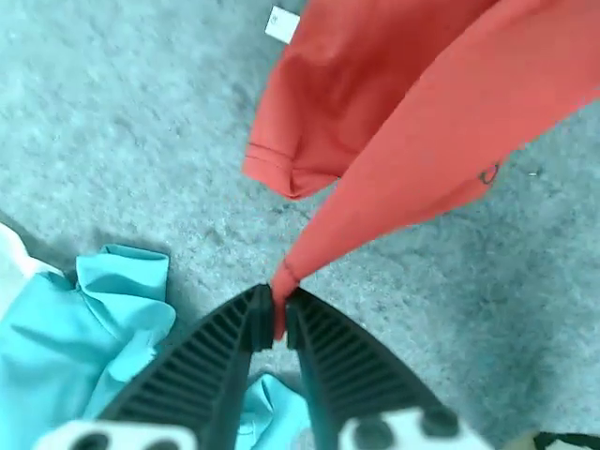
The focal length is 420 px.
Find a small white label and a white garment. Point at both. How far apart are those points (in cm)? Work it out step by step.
Small white label: at (282, 23), depth: about 24.2 cm
White garment: at (17, 266), depth: about 29.1 cm
Offset across the image: about 23.2 cm
Depth offset = 29.1 - 24.2 = 4.9 cm
Total distance = sqrt(offset across the image^2 + depth offset^2) = sqrt(23.2^2 + 4.9^2) = 23.7 cm
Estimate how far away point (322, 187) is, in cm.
24.2
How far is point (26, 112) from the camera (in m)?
0.283
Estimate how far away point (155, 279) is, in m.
0.270
